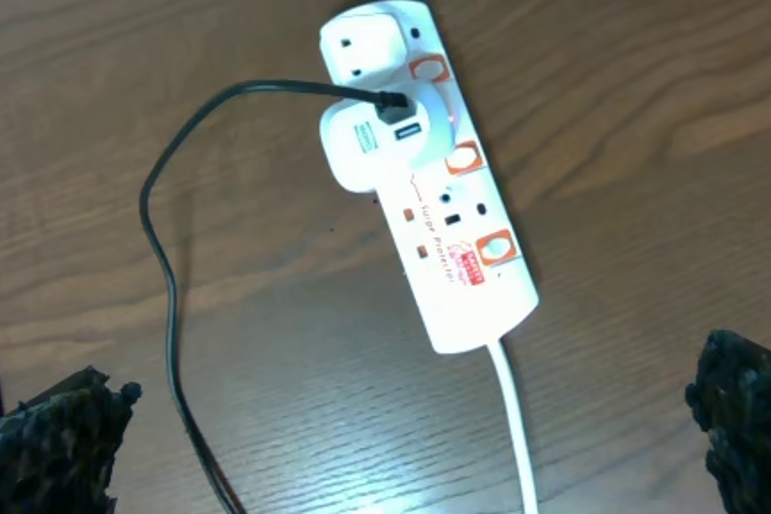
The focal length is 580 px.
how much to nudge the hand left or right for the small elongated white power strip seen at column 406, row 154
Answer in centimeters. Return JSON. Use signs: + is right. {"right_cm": 1.1}
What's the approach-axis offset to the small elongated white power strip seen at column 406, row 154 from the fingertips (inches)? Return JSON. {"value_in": 8.1}
